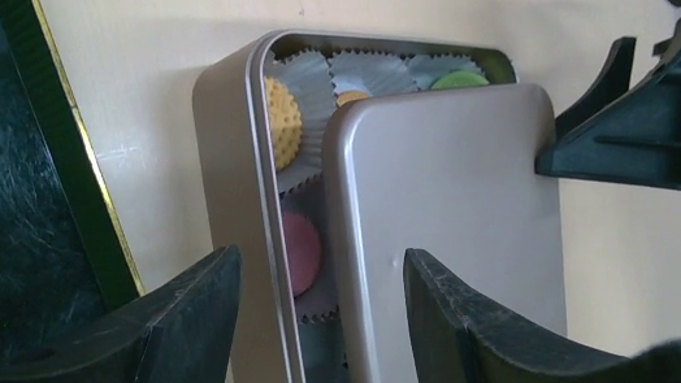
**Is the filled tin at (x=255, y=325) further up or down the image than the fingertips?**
Down.

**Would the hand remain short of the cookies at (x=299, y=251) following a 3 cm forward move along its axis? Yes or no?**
Yes.

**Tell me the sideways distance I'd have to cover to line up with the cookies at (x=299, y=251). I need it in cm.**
1.3 cm to the left.

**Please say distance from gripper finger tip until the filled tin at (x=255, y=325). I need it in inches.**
3.4 in.

